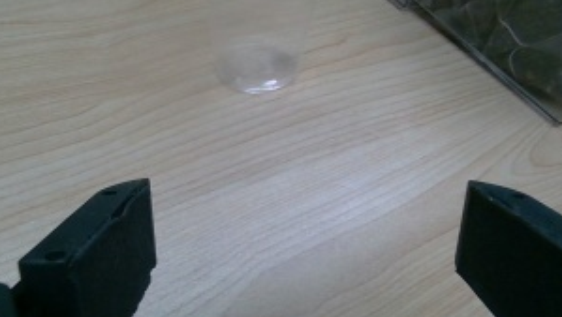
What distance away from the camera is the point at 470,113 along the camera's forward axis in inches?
9.29

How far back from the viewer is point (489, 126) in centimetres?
23.0

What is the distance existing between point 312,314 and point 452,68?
0.614 ft

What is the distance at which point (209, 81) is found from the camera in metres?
0.229

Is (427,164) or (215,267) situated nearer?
(215,267)

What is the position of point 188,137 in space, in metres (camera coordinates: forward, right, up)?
(0.200, -0.045, 0.010)

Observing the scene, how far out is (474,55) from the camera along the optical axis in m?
0.270

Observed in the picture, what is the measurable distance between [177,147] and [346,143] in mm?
84

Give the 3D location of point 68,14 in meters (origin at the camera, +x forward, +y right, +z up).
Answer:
(0.258, -0.135, 0.092)

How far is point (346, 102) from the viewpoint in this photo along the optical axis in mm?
230

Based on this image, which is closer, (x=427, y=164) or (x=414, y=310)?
(x=414, y=310)

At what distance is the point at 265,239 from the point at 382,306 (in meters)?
0.053

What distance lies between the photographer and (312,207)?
181mm

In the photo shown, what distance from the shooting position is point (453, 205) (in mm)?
191

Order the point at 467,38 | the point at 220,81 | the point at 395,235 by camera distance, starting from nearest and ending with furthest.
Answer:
1. the point at 395,235
2. the point at 220,81
3. the point at 467,38

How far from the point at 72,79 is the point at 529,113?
25.8cm

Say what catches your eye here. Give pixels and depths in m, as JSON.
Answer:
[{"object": "box", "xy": [527, 19], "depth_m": 0.234}, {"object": "cup", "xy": [264, 19], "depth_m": 0.190}]

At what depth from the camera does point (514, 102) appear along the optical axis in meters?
0.247
